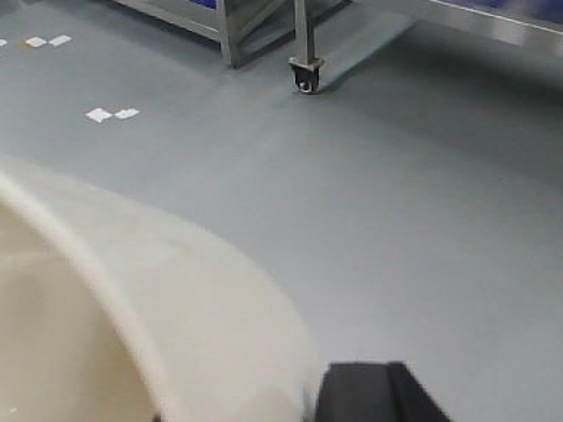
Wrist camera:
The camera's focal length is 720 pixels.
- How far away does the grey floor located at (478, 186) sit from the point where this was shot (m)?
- 1.683 m
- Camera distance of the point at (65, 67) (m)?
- 2.237 m
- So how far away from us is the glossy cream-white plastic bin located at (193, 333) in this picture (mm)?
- 105 mm
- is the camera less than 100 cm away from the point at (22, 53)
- no
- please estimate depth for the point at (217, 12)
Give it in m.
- 2.065 m
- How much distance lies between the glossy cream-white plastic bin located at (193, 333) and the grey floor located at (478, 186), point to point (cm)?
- 164.9 cm
